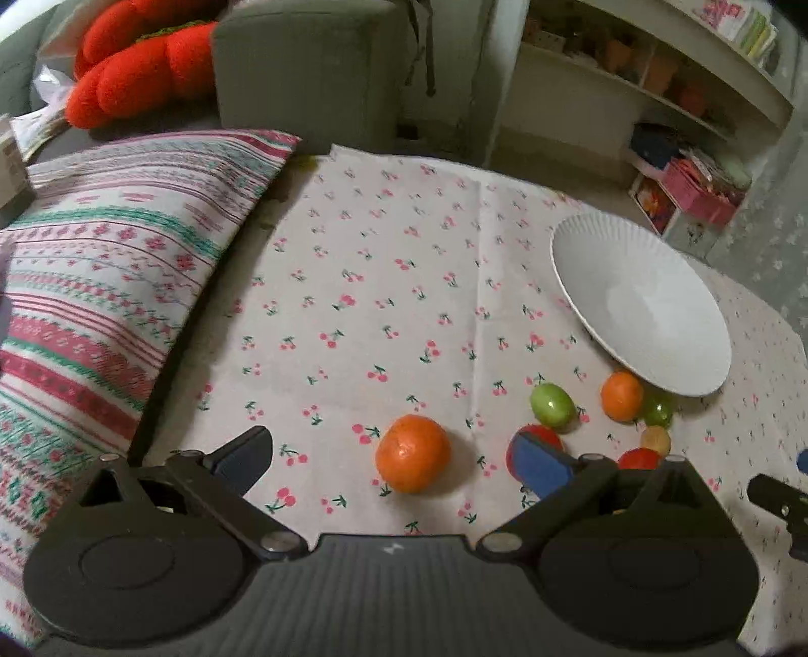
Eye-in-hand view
Which would a vertical shutter slit moving right-to-left across the frame expose first, the large orange mandarin near (413, 453) or the green tomato near (554, 409)? Answer: the green tomato
Measuring horizontal pixel position from the image's left edge, is the large orange mandarin near (413, 453) farther from that edge than the green tomato near (554, 409)? Answer: no
Dragging the red tomato near (635, 459) to the right in the image: away from the centre or toward the centre? Answer: away from the centre
